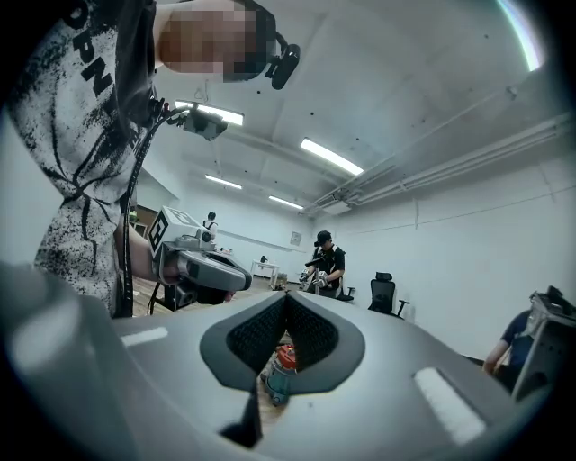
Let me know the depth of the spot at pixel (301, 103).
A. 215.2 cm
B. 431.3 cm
A
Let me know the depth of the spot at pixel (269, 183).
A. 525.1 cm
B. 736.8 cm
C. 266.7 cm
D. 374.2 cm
A
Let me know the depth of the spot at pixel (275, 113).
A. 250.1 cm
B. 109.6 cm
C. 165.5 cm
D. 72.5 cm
A
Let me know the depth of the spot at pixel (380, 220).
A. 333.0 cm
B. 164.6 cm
A
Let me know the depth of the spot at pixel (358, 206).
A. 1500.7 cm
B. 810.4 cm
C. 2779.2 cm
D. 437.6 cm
D
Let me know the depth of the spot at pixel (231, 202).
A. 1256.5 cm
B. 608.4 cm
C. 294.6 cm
B
